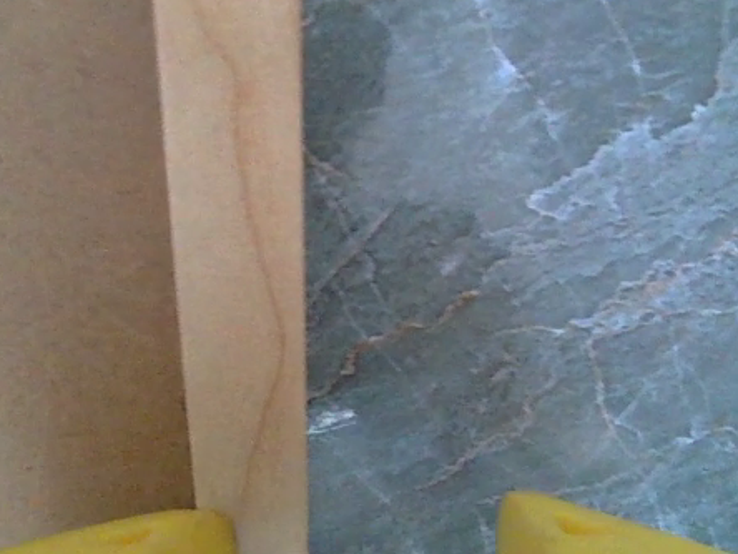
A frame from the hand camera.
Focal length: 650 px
As far as I can tell, pixel (147, 45) is 8 centimeters from the camera.
Relative to the camera, pixel (639, 195) sits at a depth of 10 centimeters.
In camera coordinates, pixel (195, 0) has a depth of 7 centimeters.
Relative to the camera, pixel (328, 428) sits at a depth of 10 centimeters.
From pixel (471, 533) to pixel (147, 45) it is 9 centimeters.
The distance between the lens and pixel (471, 533) is 11 centimeters.
